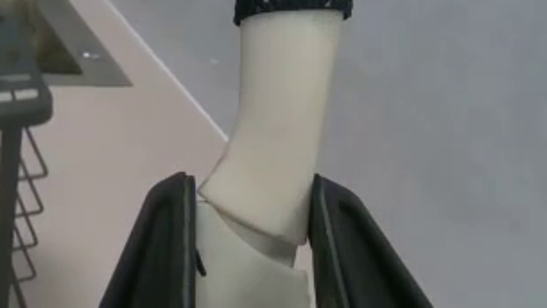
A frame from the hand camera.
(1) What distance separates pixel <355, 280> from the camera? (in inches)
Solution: Around 3.7in.
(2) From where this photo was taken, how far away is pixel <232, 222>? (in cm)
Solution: Estimated at 11.4cm.
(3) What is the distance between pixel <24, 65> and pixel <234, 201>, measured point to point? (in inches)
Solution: roughly 11.3in
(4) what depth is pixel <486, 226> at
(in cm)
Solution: It's roughly 54.6cm from the lens.
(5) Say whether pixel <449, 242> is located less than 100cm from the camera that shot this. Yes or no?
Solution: yes
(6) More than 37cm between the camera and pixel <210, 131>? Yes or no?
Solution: yes
